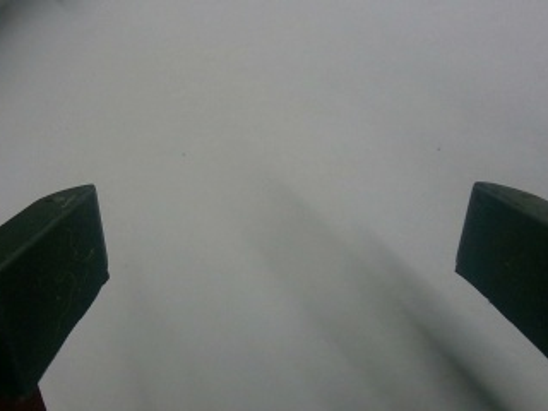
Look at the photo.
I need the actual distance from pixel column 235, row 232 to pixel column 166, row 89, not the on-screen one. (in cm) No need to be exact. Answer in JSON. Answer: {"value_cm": 11}
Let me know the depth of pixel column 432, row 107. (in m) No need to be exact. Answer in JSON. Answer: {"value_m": 0.16}
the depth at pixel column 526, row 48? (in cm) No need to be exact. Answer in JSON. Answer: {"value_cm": 17}
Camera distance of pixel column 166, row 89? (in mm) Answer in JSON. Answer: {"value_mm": 216}
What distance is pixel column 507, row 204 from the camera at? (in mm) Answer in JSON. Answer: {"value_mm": 78}
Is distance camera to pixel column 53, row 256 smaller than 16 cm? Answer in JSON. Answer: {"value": true}
